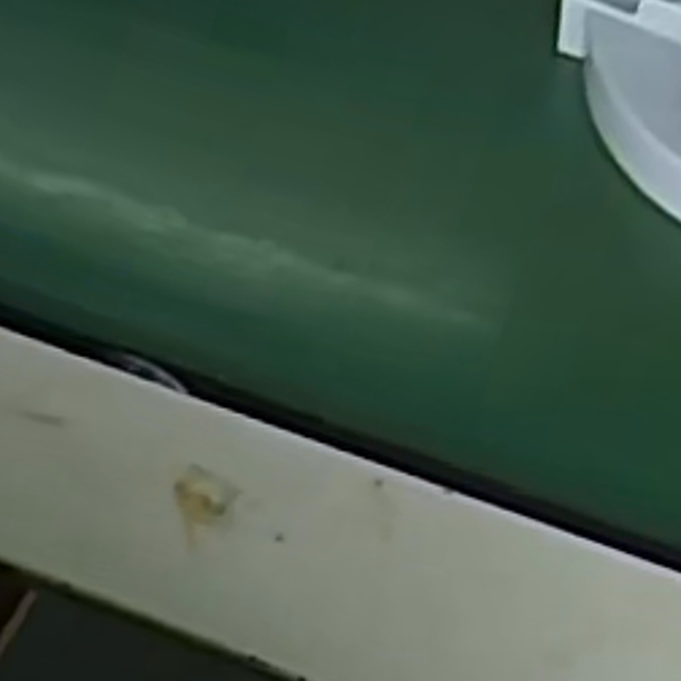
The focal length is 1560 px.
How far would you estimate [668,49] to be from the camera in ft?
0.980

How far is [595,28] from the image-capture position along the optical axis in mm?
311

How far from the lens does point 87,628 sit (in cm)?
24.4

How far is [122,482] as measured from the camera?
256mm

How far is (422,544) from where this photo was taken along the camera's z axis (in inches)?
9.71

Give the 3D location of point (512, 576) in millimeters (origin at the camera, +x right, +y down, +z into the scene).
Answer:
(27, 37, 240)

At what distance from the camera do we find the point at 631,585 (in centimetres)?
24.0

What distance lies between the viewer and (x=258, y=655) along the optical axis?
23.7 centimetres

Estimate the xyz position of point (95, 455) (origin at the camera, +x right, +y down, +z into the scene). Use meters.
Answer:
(-0.040, 0.019, 0.260)

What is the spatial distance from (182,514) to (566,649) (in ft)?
0.214

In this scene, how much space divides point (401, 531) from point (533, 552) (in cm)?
2.2

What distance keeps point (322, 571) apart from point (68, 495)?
44 mm

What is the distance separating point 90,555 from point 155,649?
0.063ft

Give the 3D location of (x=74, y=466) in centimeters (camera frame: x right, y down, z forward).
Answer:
(-4.4, 2.1, 25.9)

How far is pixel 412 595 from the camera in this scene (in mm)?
240

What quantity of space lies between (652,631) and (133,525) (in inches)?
3.31

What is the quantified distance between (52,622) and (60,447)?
0.102ft

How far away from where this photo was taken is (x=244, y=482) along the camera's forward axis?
0.837 ft
